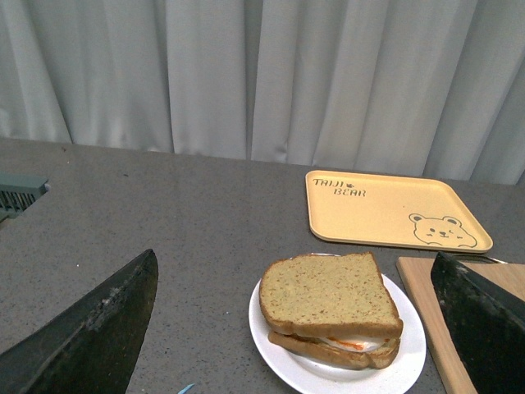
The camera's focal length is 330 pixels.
How far forward until the jaws are level with the plate at column 310, row 377?
The plate at column 310, row 377: 4.5 inches.
Looking through the gripper camera, what's the vertical distance between the gripper's aim line and the plate at column 310, row 377?
Go 9.5 inches down.
Relative to the hand, does the plate at column 310, row 377 fall on the left or right?
The answer is right.
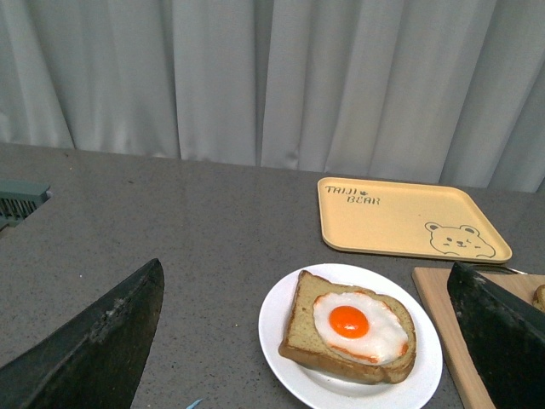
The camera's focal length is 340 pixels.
How far forward until the jaws are level with the plate at column 318, row 389?
The plate at column 318, row 389: 4.6 inches.
Looking through the gripper camera, what's the vertical distance between the gripper's aim line and the plate at column 318, row 389?
Go 9.6 inches down.
Relative to the hand, does the plate at column 318, row 389 fall on the left or right?
The answer is right.
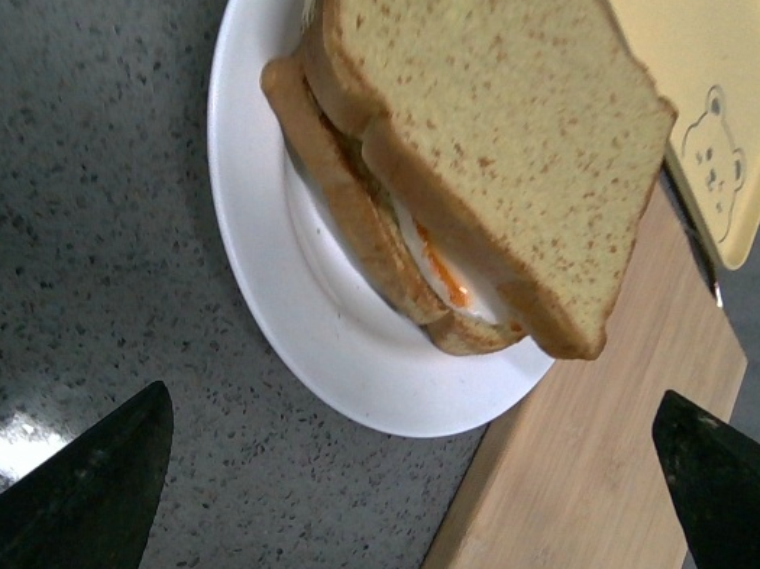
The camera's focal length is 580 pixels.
How far forward until the jaws are level with the plate at column 355, row 352?
The plate at column 355, row 352: 3.2 inches.
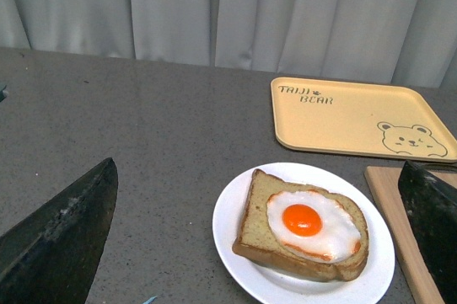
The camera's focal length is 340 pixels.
How far forward until the jaws are level with the plate at column 276, row 289?
The plate at column 276, row 289: 4.6 inches.
